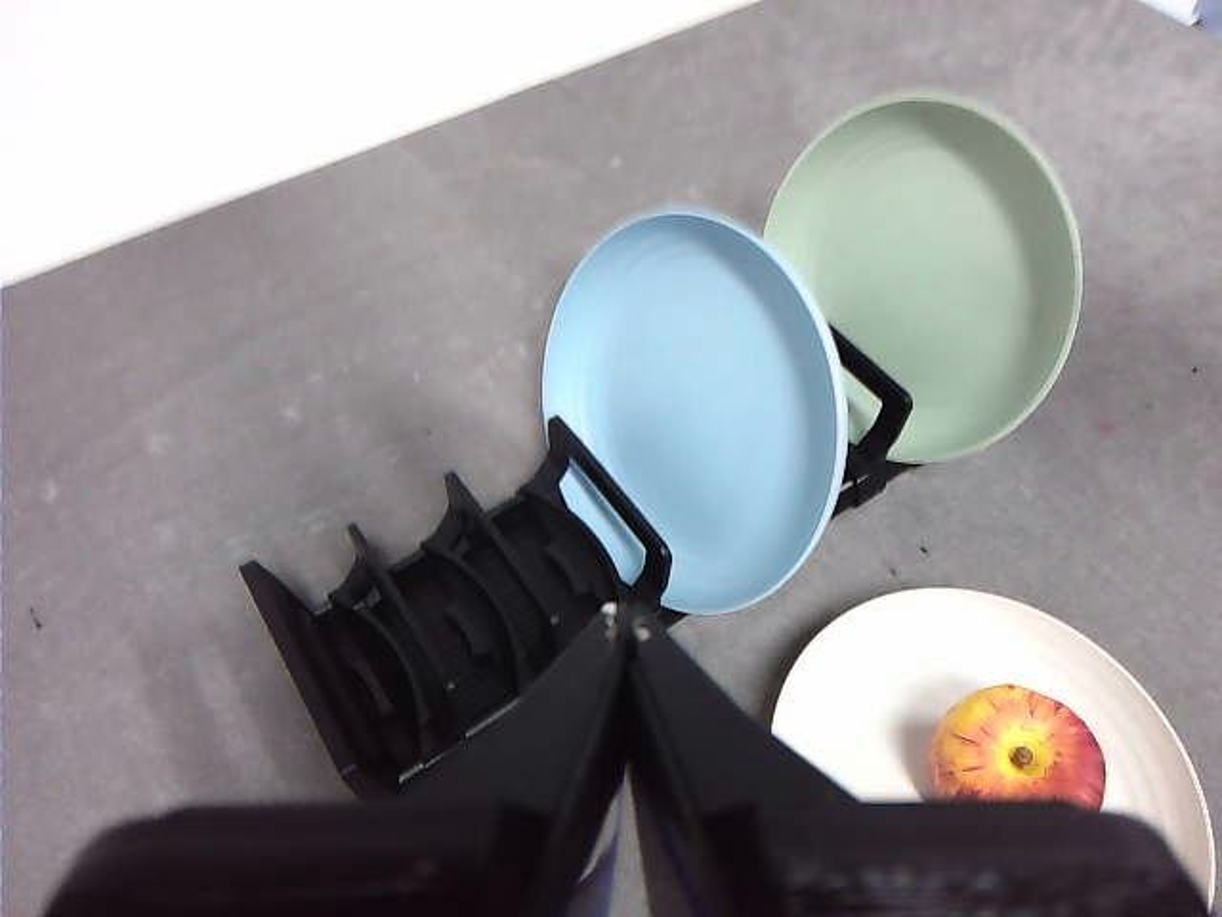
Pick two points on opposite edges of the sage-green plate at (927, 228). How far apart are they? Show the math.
Real size ≈ 19.9 cm
Opposite edges: (855, 109), (1027, 414)
Size in pixels = sqrt((1027 - 855)^2 + (414 - 109)^2) = 350 px
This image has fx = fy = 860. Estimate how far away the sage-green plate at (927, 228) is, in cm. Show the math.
Distance from the camera = focal length * real size / size in pixels = 860 * 19.9 / 350 = 48.9 cm
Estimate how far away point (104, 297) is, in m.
0.630
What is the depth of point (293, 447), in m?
0.555
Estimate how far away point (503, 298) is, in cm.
63.5
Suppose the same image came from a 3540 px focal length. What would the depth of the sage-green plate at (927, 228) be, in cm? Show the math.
Distance from the camera = focal length * real size / size in pixels = 3540 * 19.9 / 350 = 201.3 cm
